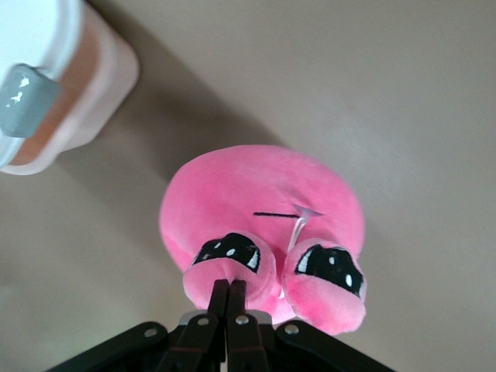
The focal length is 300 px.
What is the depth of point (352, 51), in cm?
44.2
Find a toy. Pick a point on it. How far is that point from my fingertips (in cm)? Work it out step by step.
Where the fingertips would meet: pixel (230, 296), depth ≈ 16.4 cm
Toy: pixel (263, 201), depth ≈ 21.0 cm
Ahead = object depth − fingertip depth = 21.0 − 16.4 = 4.6 cm
Right of the fingertips ≈ 2.1 cm
Down from the fingertips ≈ -5.0 cm
Distance = √(ahead² + right² + down²) = √(4.6² + 2.1² + (-5.0)²) = 7.1 cm
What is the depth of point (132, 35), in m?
0.462
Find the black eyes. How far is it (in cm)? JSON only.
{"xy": [228, 249], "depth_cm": 17.0}
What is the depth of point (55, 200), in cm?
54.4
